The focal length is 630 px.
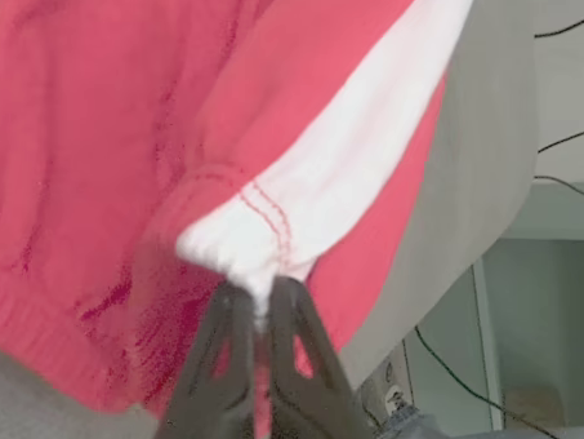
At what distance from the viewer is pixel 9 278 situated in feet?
0.554

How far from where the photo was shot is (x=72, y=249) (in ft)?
0.610

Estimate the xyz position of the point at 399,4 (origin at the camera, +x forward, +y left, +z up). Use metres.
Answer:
(0.150, -0.025, 0.050)

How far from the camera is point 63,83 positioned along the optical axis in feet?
0.617

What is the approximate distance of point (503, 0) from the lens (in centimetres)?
55.0

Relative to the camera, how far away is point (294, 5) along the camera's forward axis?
152 mm

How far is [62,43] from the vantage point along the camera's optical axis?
187 millimetres

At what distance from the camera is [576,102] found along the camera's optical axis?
1.115m

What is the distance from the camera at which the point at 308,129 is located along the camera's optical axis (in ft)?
0.381

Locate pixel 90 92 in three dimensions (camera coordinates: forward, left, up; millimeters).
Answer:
(194, 63, 40)

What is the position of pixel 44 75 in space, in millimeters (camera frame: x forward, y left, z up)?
(182, 73, 42)

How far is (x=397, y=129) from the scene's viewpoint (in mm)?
133
